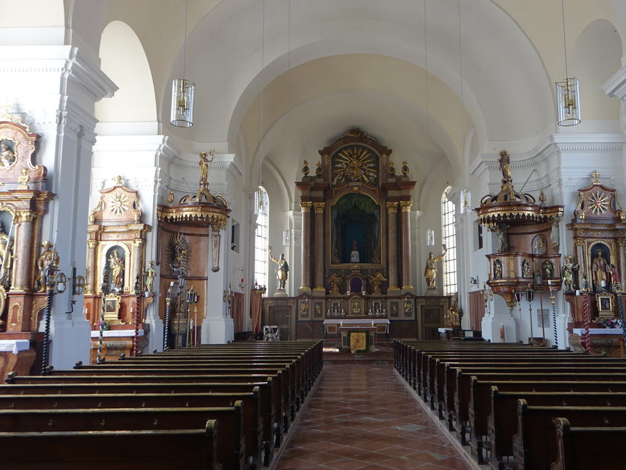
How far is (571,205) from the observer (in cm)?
1192

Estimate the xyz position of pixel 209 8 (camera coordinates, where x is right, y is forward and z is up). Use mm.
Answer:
(-2324, 12893, 5088)

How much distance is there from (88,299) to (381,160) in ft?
45.3

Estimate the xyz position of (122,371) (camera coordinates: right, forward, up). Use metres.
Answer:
(-1.99, 6.07, -1.43)

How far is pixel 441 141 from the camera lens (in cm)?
1926

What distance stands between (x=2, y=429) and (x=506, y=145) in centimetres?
1296

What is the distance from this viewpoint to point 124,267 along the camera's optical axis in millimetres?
12105

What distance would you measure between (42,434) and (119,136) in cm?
1061

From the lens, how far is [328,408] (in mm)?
7644

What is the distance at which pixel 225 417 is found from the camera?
11.9 feet

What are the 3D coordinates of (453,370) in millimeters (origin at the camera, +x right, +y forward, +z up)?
(1499, 5909, -1443)

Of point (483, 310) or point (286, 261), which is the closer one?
point (483, 310)

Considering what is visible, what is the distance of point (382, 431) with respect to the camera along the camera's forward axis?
6040 millimetres

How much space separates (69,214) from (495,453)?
6.74 meters

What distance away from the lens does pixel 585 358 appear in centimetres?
700

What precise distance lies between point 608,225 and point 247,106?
373 inches

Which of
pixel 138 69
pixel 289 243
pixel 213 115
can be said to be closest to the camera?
pixel 138 69

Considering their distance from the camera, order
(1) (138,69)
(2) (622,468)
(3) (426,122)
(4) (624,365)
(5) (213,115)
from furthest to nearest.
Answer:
(3) (426,122)
(5) (213,115)
(1) (138,69)
(4) (624,365)
(2) (622,468)

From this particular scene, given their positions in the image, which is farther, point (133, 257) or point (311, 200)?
point (311, 200)

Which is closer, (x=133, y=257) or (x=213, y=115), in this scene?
(x=133, y=257)

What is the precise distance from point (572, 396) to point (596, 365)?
2712mm

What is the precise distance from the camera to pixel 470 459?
4814 mm

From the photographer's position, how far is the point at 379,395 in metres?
8.65
